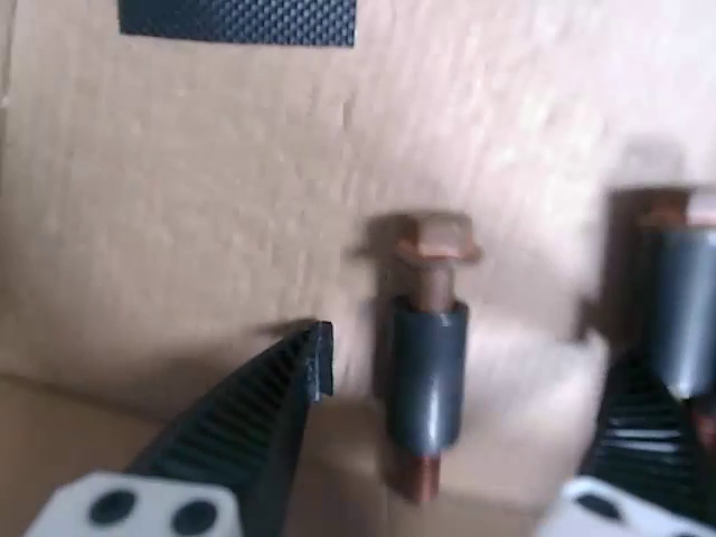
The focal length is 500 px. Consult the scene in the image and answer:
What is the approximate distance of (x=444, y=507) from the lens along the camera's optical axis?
0.140m

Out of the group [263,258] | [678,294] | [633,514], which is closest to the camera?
[633,514]

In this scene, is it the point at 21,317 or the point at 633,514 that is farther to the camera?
the point at 21,317

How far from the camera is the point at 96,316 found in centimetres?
13.3

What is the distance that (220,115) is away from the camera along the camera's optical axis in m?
0.119

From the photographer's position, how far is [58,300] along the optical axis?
132 mm

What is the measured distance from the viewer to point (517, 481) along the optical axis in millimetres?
145

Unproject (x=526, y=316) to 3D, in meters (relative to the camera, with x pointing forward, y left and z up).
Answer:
(0.132, -0.041, -0.012)

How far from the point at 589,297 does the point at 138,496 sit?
11.0 centimetres

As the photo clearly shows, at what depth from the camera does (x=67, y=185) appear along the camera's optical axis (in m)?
0.124

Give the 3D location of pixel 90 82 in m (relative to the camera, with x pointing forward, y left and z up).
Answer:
(0.117, 0.064, 0.043)

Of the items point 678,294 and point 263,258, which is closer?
point 678,294

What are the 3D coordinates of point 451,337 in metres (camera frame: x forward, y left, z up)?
(0.120, -0.020, -0.016)

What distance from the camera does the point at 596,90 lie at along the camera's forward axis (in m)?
0.115

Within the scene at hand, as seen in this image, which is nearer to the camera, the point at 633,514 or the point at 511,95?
the point at 633,514

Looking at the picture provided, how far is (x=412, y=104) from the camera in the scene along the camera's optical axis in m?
0.117

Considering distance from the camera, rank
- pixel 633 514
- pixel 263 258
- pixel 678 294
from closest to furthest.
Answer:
pixel 633 514, pixel 678 294, pixel 263 258

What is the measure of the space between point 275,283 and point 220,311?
0.055 ft

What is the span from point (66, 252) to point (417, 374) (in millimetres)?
93

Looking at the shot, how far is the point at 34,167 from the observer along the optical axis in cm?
12.2

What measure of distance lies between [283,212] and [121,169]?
0.040m

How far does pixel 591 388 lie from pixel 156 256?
4.72 inches

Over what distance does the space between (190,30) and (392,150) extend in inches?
2.07
